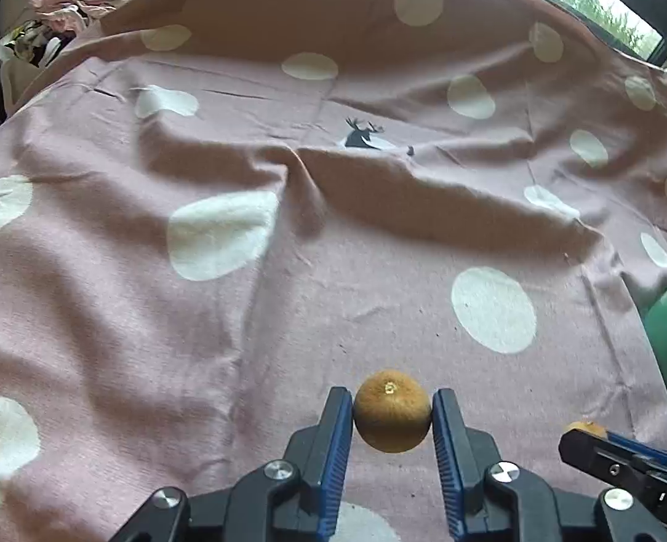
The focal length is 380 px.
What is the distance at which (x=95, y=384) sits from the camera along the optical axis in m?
0.149

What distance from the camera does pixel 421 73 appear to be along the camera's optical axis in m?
0.408

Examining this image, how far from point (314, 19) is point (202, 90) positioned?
19.5 cm

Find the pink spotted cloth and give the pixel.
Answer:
(271, 285)

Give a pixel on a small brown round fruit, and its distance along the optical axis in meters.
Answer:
(391,418), 0.106 meters

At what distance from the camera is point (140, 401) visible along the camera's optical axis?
5.48 inches

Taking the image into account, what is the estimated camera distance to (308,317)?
8.05 inches

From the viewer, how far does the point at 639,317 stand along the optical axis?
0.219 metres

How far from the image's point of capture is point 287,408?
16.9 centimetres

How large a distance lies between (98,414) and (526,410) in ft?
0.758

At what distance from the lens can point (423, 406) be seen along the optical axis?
10.9 cm

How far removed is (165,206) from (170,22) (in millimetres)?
368

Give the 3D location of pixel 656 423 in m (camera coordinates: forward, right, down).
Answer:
(0.165, 0.210, 0.098)

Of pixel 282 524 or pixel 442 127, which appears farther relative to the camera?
pixel 442 127

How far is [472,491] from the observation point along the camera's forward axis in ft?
0.214

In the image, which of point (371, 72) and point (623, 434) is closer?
point (623, 434)

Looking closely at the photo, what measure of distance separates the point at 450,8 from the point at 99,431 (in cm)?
57.1

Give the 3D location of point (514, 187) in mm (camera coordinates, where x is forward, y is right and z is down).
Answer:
(340, 176, -87)

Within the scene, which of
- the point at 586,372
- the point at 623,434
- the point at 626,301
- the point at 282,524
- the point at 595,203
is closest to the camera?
the point at 282,524
